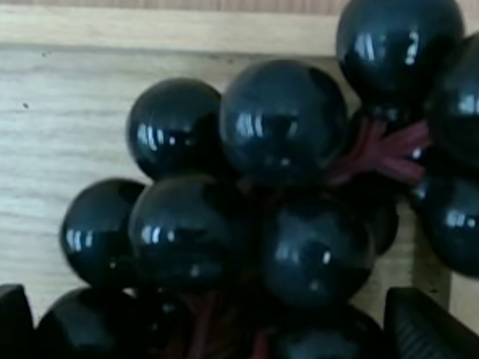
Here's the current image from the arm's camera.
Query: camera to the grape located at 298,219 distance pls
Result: It's roughly 9.5 cm from the lens.
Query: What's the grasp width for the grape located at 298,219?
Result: Approximately 1.8 cm.
